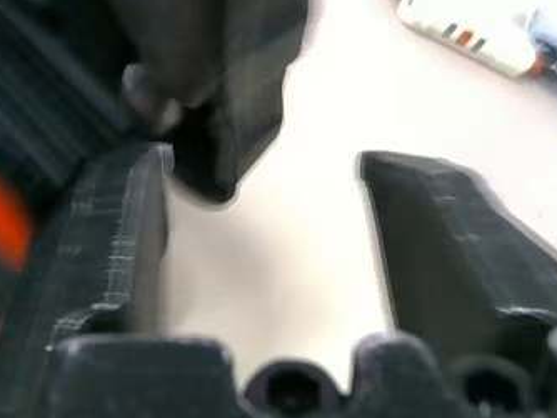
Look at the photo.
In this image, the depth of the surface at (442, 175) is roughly 9.5 centimetres.
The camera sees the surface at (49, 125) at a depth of 14.4 centimetres.
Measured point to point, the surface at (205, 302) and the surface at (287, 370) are 13.4 centimetres apart.
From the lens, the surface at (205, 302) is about 20.1 centimetres away.
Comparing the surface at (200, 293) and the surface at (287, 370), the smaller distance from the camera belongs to the surface at (287, 370).
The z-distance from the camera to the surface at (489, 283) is 7.2 centimetres.
